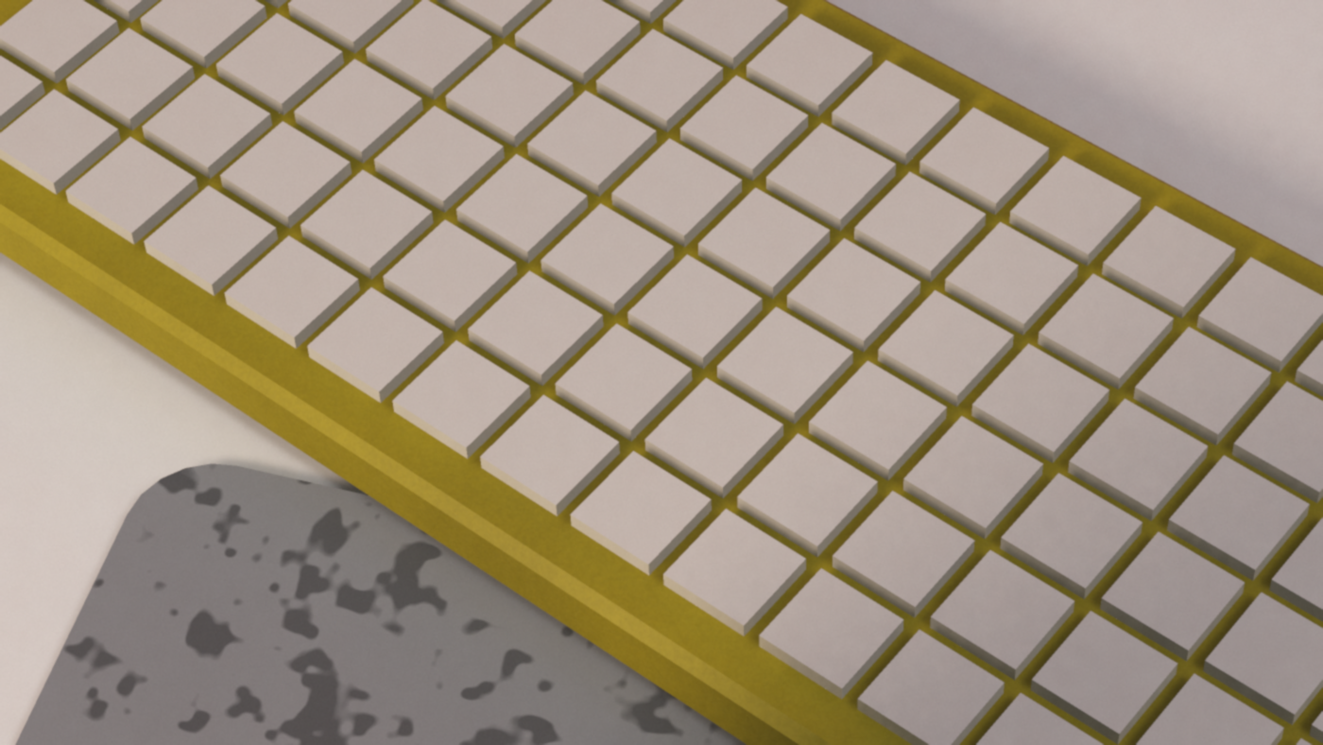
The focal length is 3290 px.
<question>How far back from the lens is point 725,139 (millimetres)? Return JSON.</question>
<answer>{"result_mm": 574}</answer>
<question>distance point 764,598 and point 1217,341
Report lengths in millimetres. Return JSON.</question>
<answer>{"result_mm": 93}</answer>
<question>Tell me how far into the scene point 1217,341 sits, measured from the camera. Report lengths in millimetres. Return JSON.</question>
<answer>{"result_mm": 546}</answer>
<question>Depth of point 797,567 from the viewer (millimetres)? Return JSON.</question>
<answer>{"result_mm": 517}</answer>
<question>In this picture, how far from the camera is point 743,56 (millimetres)? Return JSON.</question>
<answer>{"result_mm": 589}</answer>
<question>From where this photo was taken, how far away is point 311,607 (millimetres)? Return JSON.</question>
<answer>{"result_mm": 536}</answer>
<question>I'd like the distance from the camera to point 764,598. Report lengths in millimetres. Return JSON.</question>
<answer>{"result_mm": 513}</answer>
<question>Compute the depth of point 295,119 in camera coordinates. Report lengths in millimetres. Return JSON.</question>
<answer>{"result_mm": 584}</answer>
